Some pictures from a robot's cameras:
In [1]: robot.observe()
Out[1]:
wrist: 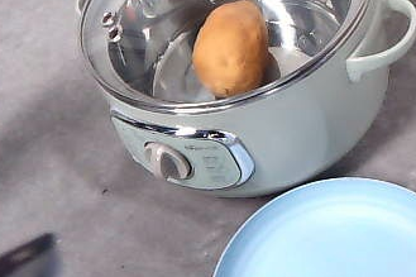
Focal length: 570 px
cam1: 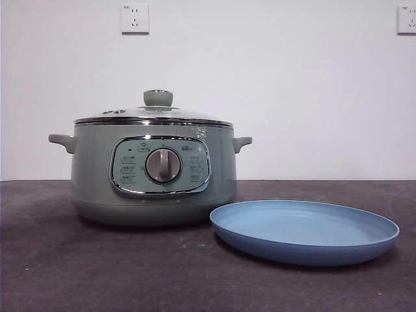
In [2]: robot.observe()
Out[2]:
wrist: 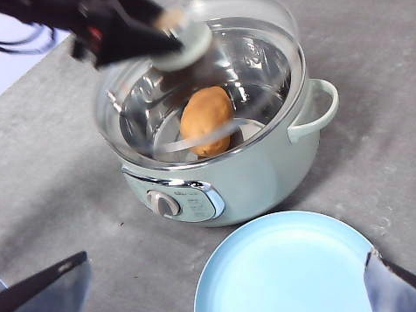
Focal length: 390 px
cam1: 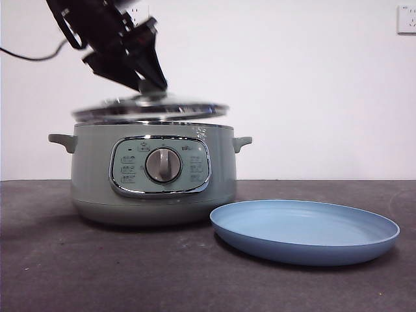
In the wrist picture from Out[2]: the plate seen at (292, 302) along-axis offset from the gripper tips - 0.220 m.
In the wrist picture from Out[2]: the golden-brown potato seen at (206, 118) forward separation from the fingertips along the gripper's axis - 0.341 m.
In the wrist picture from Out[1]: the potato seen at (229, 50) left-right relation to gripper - Left.
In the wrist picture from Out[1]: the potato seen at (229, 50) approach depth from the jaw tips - 0.349 m.
